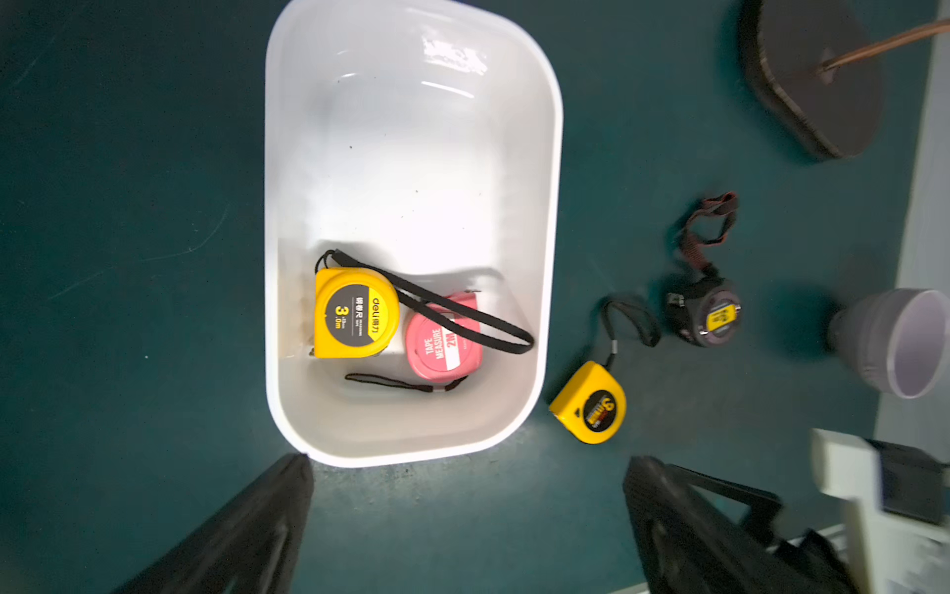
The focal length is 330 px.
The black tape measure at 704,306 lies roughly 30 centimetres from the fingertips.
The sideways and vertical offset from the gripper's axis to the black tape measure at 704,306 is 21 centimetres right and 6 centimetres down.
